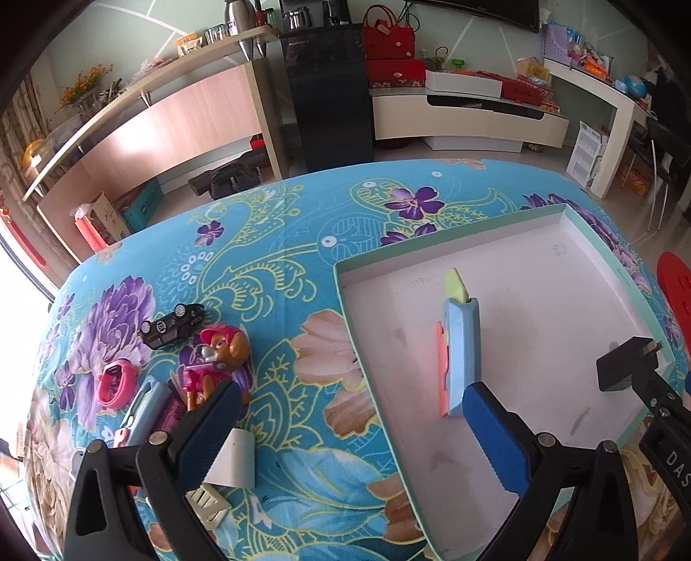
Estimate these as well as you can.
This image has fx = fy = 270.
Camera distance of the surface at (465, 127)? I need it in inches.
40.7
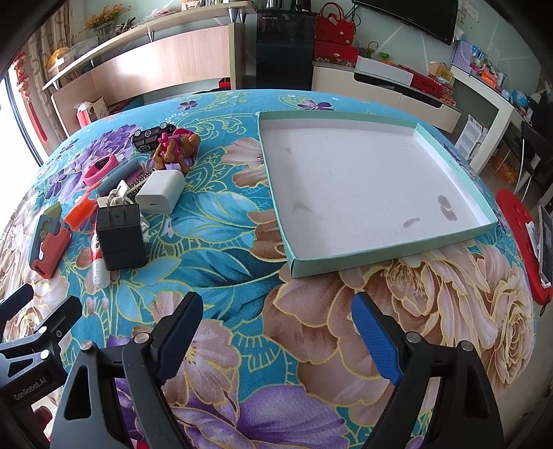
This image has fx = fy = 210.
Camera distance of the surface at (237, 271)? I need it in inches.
6.4
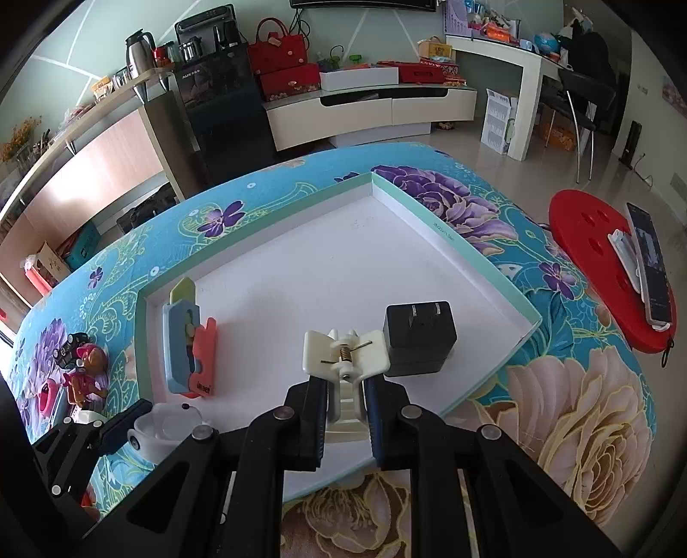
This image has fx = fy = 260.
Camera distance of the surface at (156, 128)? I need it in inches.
24.2
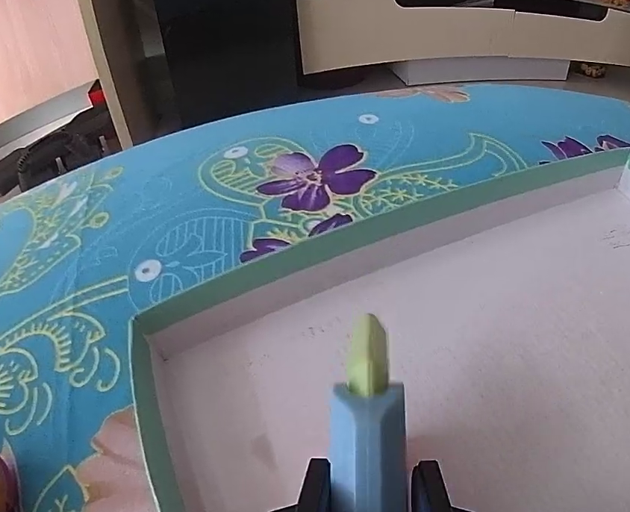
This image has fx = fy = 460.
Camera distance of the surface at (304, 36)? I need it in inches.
44.2
